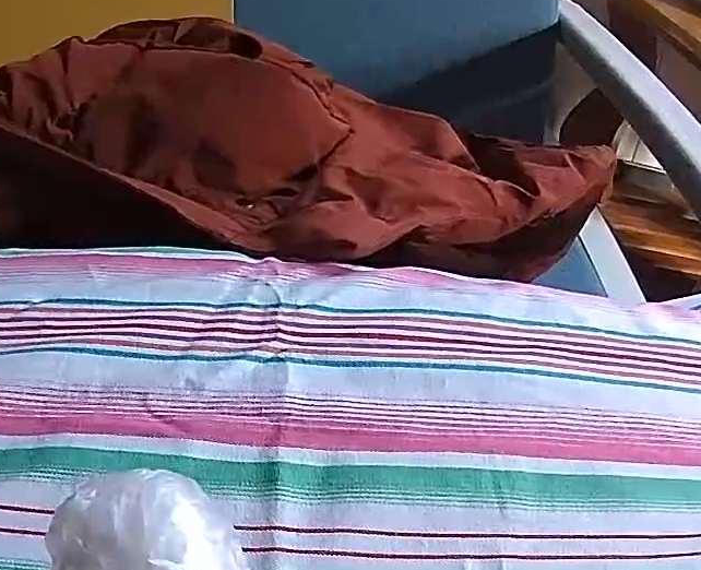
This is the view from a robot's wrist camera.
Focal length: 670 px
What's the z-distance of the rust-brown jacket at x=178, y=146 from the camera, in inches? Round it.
about 15 inches
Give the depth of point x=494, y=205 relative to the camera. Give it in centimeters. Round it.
about 40 centimeters
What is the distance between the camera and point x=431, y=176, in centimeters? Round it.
about 40 centimeters
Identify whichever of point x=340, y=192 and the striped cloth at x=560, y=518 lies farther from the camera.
point x=340, y=192
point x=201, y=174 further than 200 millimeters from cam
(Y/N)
Y
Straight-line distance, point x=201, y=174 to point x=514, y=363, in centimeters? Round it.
about 20 centimeters
